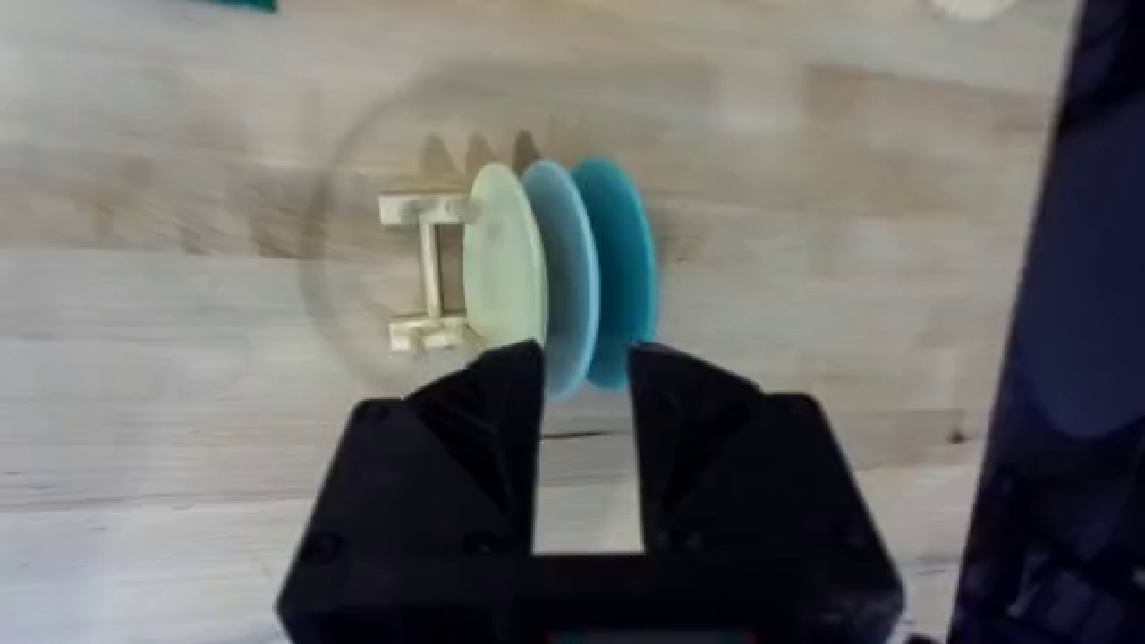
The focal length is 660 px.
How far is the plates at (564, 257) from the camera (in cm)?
29.0
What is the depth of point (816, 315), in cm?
44.2
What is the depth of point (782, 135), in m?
0.407
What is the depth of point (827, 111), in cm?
41.3
